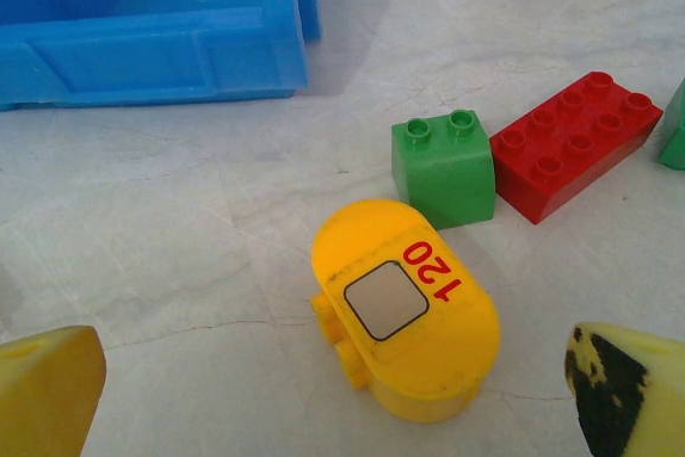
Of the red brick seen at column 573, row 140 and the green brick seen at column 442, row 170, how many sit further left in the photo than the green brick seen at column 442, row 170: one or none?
none
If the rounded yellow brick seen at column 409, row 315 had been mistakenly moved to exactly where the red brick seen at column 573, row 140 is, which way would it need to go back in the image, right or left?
left
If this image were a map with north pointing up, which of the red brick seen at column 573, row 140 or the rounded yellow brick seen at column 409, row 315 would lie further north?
the red brick
